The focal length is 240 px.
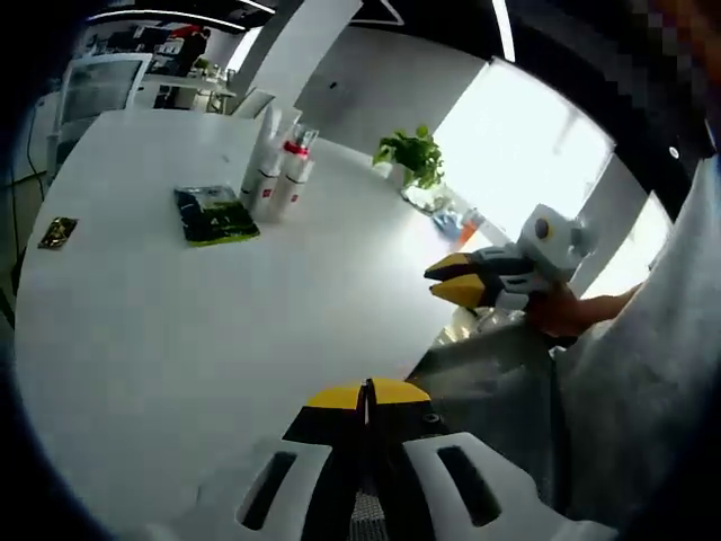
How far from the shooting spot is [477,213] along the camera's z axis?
103.8 centimetres

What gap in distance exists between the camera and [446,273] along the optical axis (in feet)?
0.734

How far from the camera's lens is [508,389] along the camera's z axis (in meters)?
0.197

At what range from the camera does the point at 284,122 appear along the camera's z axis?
294 mm

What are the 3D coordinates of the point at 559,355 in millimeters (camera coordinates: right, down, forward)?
(204, 90, 177)

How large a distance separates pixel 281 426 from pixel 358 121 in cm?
320.6

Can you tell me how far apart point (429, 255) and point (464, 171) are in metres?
2.089

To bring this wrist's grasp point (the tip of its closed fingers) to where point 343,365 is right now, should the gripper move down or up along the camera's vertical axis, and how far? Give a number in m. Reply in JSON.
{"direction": "down", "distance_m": 0.055}

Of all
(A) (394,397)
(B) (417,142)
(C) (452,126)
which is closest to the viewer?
(A) (394,397)

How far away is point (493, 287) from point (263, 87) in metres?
2.948

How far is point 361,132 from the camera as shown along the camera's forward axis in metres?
2.666

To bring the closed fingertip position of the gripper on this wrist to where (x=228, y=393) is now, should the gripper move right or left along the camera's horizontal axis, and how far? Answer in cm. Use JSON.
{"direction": "left", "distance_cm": 11.4}

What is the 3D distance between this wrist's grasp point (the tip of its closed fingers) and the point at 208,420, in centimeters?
14.0

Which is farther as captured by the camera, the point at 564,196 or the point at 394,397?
the point at 564,196

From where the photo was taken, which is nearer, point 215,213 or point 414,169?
point 215,213

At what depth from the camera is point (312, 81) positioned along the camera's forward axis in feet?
8.880

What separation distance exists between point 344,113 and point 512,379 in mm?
3346

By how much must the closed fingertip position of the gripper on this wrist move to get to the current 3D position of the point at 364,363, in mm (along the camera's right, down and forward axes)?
(1, 59, 143)

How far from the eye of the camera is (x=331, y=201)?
585 millimetres

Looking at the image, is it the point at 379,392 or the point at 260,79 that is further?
the point at 260,79

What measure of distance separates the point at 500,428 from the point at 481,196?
2.529 metres

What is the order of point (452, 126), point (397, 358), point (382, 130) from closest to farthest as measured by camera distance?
point (397, 358) < point (452, 126) < point (382, 130)

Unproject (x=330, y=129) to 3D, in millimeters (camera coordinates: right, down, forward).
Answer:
(-473, -1919, 2825)

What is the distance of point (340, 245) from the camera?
44.1cm

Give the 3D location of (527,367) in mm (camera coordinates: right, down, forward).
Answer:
(179, 108, 202)

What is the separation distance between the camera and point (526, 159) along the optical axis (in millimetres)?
1869

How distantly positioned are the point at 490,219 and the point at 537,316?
7.847 feet
